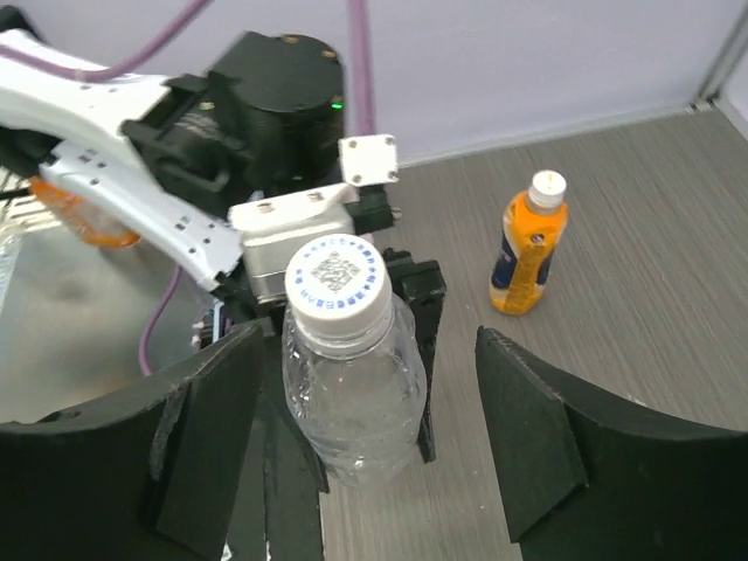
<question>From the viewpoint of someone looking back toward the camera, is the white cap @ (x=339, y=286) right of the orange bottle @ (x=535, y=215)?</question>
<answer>yes</answer>
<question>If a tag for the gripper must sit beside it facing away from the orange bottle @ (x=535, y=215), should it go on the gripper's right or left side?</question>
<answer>left</answer>
